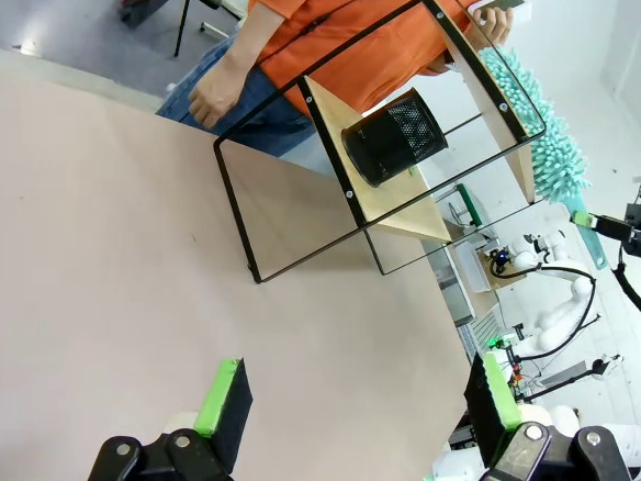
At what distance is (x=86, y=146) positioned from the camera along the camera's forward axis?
342 mm

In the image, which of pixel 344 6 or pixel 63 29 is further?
pixel 63 29

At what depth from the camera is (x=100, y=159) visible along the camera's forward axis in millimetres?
352

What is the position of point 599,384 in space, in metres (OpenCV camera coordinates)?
(2.954, 1.491, 3.258)

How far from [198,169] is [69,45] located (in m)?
1.26

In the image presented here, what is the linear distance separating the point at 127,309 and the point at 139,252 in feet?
0.20

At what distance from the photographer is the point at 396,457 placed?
54.6 cm

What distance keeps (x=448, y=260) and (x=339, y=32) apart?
1.68m

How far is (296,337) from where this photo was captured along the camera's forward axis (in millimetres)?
489

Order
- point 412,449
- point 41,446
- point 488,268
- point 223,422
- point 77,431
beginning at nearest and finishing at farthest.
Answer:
point 223,422
point 41,446
point 77,431
point 412,449
point 488,268

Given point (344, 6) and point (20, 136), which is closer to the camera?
point (20, 136)

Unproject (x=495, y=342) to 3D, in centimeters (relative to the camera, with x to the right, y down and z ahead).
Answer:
(118.1, 67.6, 243.9)

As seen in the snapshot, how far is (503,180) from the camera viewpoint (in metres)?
3.71

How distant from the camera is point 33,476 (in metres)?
0.18

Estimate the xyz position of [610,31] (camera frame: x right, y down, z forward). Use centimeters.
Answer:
(274.2, -201.8, 265.6)

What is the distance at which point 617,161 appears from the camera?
11.002ft

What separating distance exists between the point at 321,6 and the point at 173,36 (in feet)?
5.20

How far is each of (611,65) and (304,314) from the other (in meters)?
4.52

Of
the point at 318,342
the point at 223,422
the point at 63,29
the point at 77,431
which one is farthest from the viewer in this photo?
the point at 63,29

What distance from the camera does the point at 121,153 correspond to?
1.247 feet

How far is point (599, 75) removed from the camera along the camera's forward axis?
10.923 feet

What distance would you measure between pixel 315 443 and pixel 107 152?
0.40m
